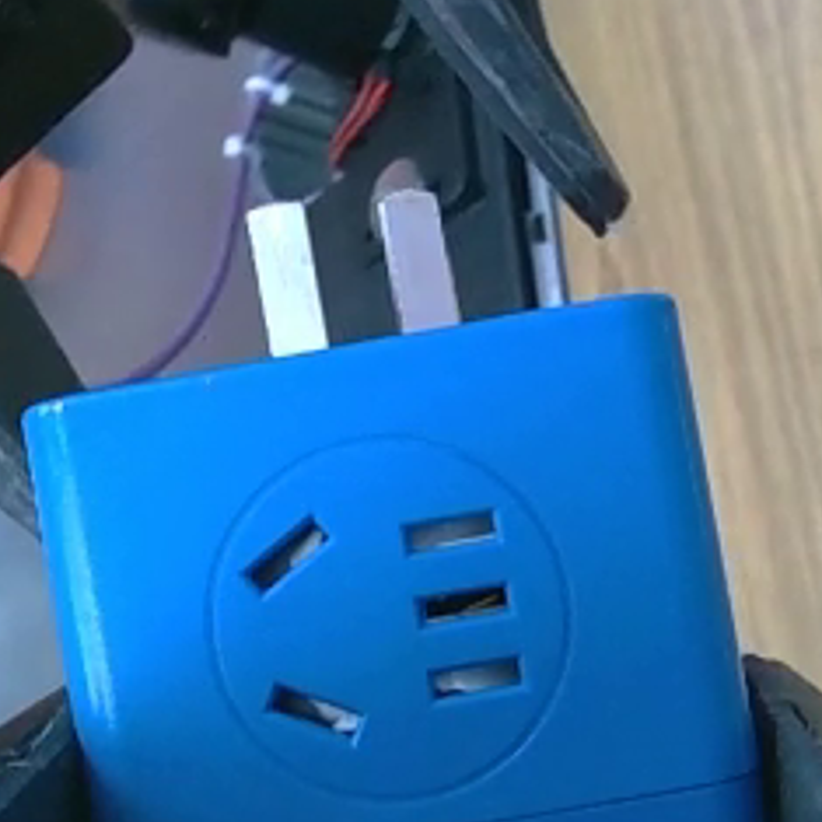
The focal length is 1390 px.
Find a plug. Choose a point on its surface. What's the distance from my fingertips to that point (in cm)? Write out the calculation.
Where the fingertips would meet: pixel (441, 693), depth ~ 14.9 cm
Plug: pixel (393, 606), depth ~ 12.0 cm
Ahead = object depth - fingertip depth = 12.0 - 14.9 = -2.9 cm
Right of the fingertips ~ -0.3 cm
Down from the fingertips ~ -1.1 cm
Total distance = sqrt(ahead**2 + right**2 + down**2) = sqrt((-2.9)**2 + (-0.3)**2 + (-1.1)**2) = 3.1 cm
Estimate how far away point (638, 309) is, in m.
0.122
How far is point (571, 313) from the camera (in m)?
0.121
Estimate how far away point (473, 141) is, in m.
0.475
